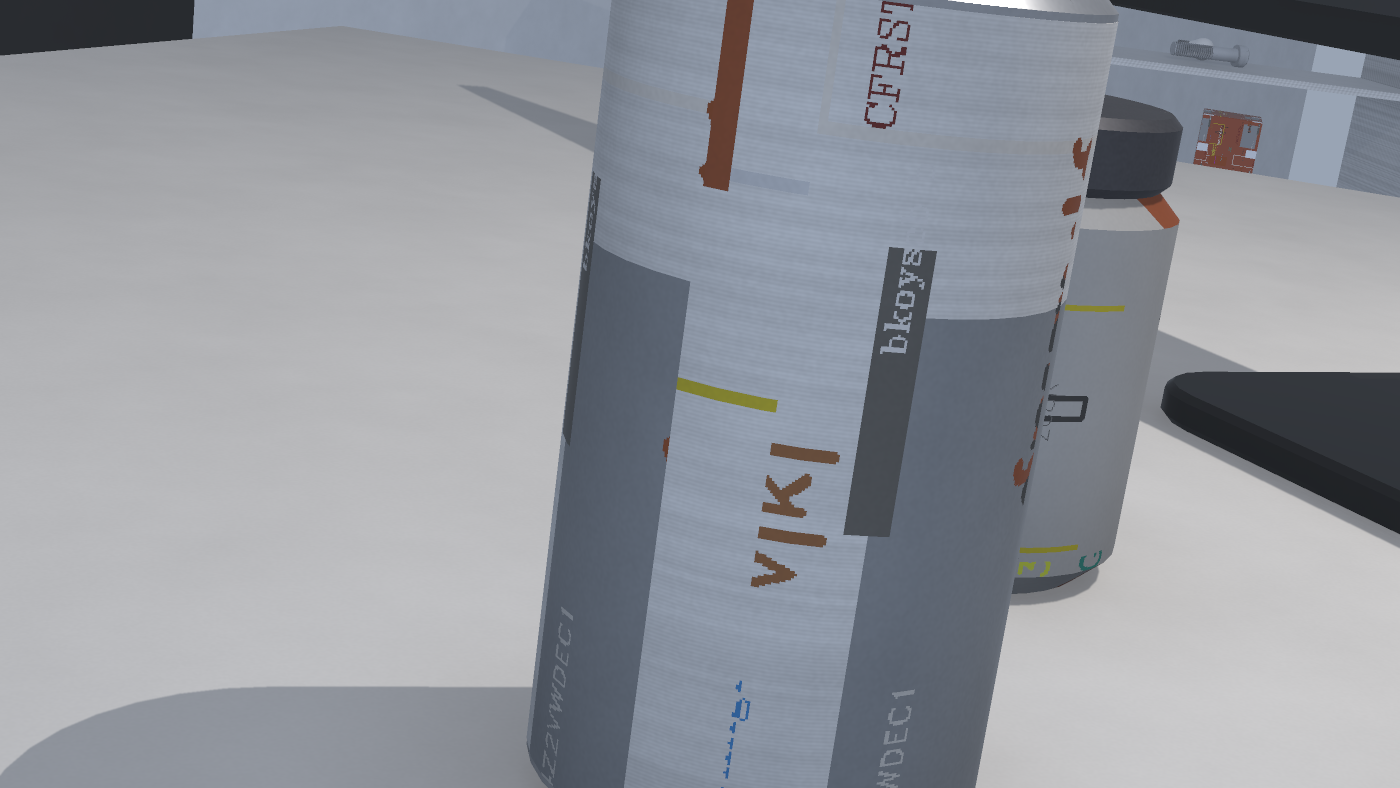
Say the depth of pixel column 532, row 51.
297.2 cm

What distance separates pixel column 1089, row 696 from the camera?
32.7 cm

What is the distance between the camera and pixel column 1048, row 419?
35.4 cm

Estimate, in the real 3D scene, the distance from pixel column 930, row 198 to pixel column 165, row 332.
29.9 cm

How much farther from the viewer is pixel column 1224, row 118 than pixel column 930, row 198?
189.6 cm

Now determine: pixel column 165, row 332 or pixel column 922, row 196, which is farther from the camera?
Pixel column 165, row 332

Work out how far pixel column 532, row 51 is from pixel column 922, row 196.
281.4 cm

what is distance between pixel column 1089, row 696 and pixel column 1224, row 118
190.3 cm

